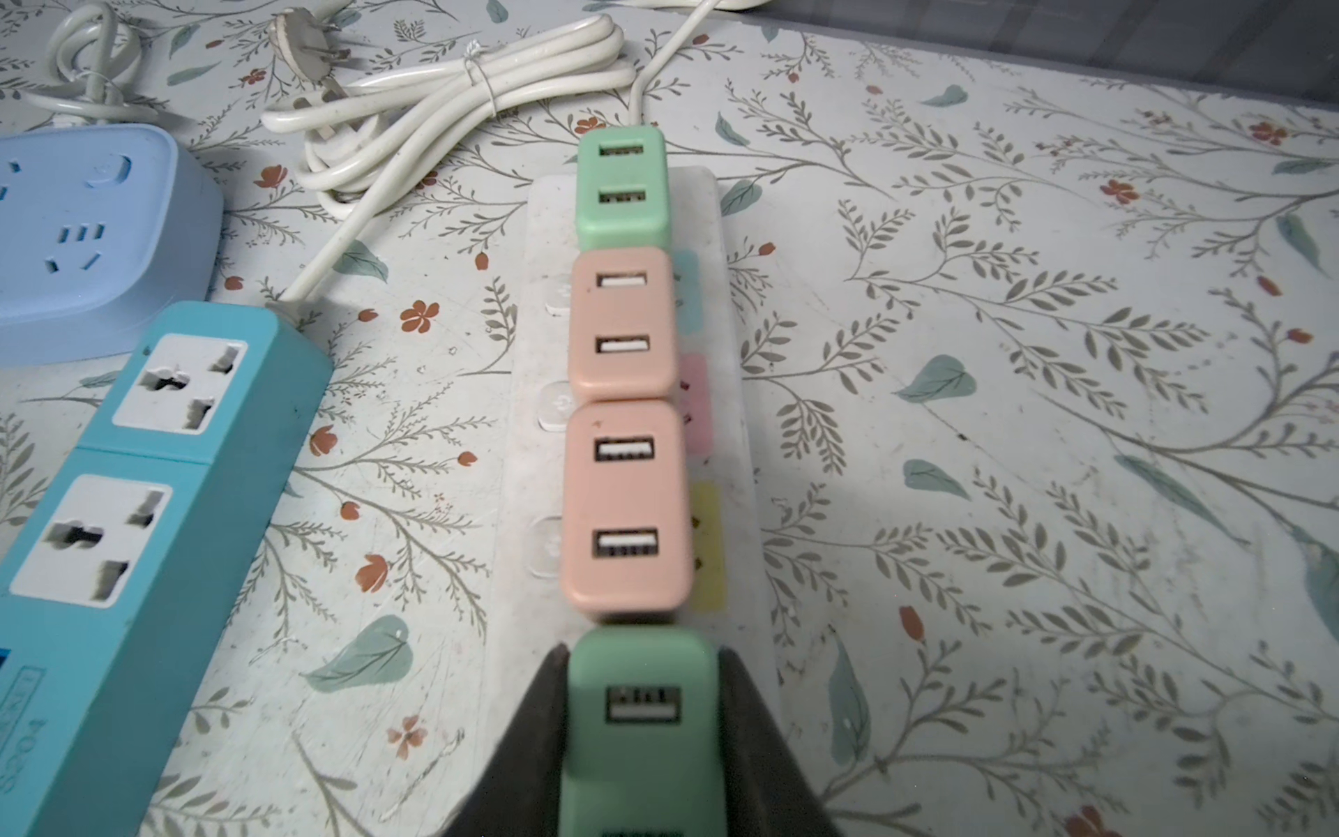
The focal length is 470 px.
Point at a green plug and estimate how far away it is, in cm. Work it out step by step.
Position in the image: (638, 725)
Opposite edges: (568, 730), (719, 730)
Size in the image = 719 - 568 = 151 px
Real size ≈ 2.5 cm
Depth = focal length * real size / size in the image = 470 * 2.5 / 151 = 7.8 cm
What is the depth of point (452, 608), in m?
0.158
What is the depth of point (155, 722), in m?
0.138
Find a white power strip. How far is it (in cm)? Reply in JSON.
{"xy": [528, 464], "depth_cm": 14.6}
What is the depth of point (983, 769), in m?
0.136
